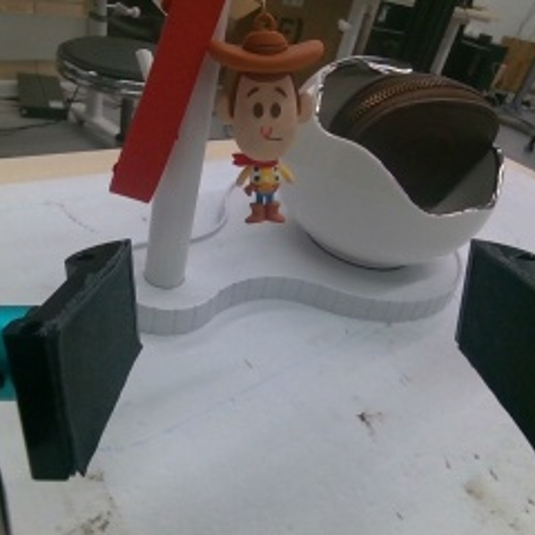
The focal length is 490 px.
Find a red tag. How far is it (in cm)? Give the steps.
Location: (143, 174)
Edge pixels: (146, 89), (186, 102)
Apparent span = sqrt((186 - 146)**2 + (102 - 89)**2) = 42 px
Real span ~ 1.5 cm
Distance from the camera = focal length * real span / apparent span = 490 * 1.5 / 42 = 17.5 cm
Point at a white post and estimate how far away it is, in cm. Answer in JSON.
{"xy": [174, 195], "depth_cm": 21.6}
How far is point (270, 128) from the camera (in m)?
0.18
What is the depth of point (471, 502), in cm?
19.5
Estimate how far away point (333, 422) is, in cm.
21.3
